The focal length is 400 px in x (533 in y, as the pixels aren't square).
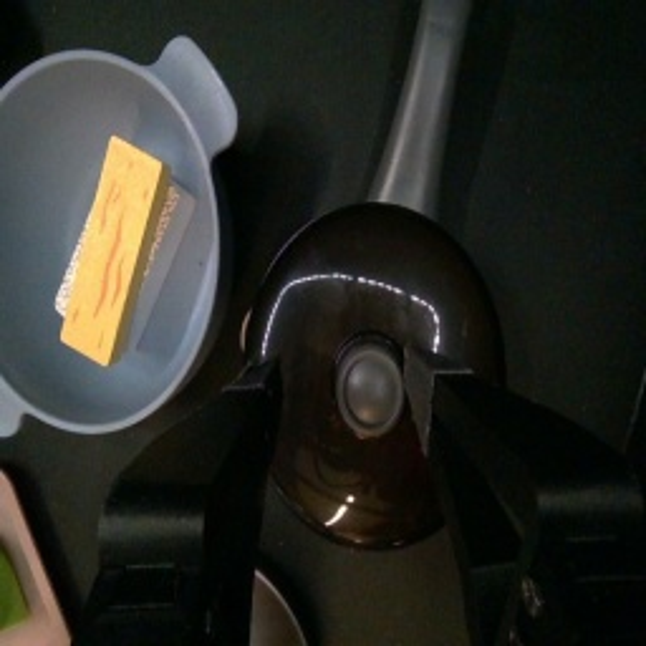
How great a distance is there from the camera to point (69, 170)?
0.204 m

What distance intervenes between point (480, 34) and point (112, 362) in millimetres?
217

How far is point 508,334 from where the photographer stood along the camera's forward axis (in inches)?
7.93

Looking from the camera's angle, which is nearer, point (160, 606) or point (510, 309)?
point (160, 606)

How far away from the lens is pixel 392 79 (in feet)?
0.668

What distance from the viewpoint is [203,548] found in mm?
70

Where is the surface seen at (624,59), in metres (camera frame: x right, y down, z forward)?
(0.146, -0.096, 0.190)

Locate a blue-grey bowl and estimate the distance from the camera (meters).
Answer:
[114,240], 0.179 meters

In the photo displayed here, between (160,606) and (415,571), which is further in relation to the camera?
(415,571)

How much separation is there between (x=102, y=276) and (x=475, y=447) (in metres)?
0.167

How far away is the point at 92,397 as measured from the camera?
18.8 centimetres

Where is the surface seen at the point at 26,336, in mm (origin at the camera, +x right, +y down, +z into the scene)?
(-144, 5, 191)

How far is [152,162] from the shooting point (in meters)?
0.177

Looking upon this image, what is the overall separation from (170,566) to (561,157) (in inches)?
8.41

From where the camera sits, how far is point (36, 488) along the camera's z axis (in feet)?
0.785

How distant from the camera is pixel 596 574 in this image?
2.65 inches

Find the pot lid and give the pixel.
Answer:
(369, 329)

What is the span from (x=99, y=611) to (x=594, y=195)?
0.753 feet

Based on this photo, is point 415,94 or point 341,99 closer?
point 415,94
